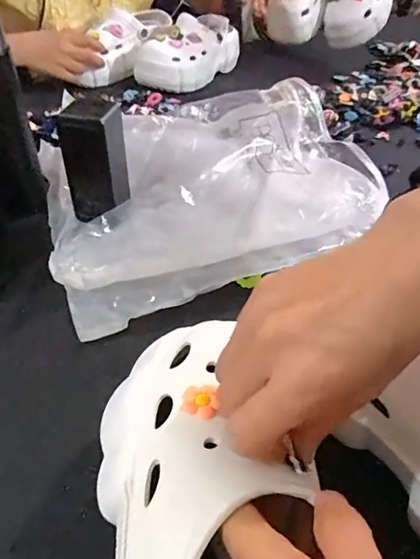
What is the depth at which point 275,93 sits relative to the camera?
58.7 cm

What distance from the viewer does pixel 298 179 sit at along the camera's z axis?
0.501 m

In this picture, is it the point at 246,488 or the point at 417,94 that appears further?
the point at 417,94

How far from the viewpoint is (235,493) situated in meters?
0.207

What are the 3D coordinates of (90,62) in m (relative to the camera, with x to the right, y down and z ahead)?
(-0.202, -0.364, 0.769)

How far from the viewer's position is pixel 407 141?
70.2 cm

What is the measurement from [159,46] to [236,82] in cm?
18.1

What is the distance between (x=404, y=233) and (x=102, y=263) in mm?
308

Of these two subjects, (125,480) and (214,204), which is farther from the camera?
(214,204)

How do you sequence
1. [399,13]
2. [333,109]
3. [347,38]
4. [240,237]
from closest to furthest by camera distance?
1. [240,237]
2. [333,109]
3. [347,38]
4. [399,13]

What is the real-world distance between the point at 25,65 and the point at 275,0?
0.472 metres

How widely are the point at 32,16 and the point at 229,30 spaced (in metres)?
0.351

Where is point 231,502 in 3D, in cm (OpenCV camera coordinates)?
(0.9, 9.8, 20.3)

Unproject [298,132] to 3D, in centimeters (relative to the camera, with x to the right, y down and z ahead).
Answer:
(11.0, -18.3, 57.2)

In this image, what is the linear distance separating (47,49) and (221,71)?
319 mm

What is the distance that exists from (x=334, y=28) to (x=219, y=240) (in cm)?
63.6

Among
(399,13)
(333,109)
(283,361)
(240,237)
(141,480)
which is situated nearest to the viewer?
(283,361)

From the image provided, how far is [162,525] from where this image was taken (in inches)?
8.18

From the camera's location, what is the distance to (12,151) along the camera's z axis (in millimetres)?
499

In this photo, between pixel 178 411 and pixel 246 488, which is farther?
pixel 178 411

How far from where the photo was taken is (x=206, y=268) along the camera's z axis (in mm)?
441

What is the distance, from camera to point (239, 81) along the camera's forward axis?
909 mm

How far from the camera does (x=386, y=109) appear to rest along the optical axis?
750mm
